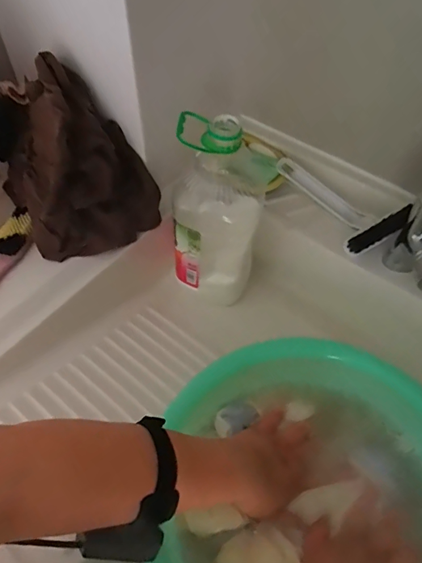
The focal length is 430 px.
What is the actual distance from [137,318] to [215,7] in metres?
0.464

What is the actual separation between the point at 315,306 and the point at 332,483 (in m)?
0.255

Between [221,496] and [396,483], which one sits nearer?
[221,496]

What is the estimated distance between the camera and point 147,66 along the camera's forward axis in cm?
63.0

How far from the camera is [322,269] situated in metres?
0.650

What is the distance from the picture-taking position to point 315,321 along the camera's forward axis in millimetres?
664

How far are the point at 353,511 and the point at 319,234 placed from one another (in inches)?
14.56

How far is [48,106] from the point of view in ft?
1.790

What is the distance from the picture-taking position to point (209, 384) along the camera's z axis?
0.506 metres

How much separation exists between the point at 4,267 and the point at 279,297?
401 mm

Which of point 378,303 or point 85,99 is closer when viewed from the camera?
point 85,99

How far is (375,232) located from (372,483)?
0.320 metres

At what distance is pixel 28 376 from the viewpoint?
0.540 meters

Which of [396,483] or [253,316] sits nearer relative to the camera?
[396,483]

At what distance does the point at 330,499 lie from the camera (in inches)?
19.27

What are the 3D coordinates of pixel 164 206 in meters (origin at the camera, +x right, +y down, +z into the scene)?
(-0.072, -0.117, 0.674)

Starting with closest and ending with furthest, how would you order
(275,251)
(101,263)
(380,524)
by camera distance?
1. (380,524)
2. (101,263)
3. (275,251)

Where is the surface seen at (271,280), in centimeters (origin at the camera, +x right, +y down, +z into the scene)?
(9.7, -0.2, 68.2)

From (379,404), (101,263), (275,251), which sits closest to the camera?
(379,404)

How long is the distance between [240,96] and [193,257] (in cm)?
29.9

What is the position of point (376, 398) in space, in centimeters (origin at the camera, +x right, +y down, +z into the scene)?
(20.9, 14.8, 54.4)

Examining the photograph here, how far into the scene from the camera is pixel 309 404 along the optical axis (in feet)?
1.788

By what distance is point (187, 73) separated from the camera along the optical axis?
664 mm
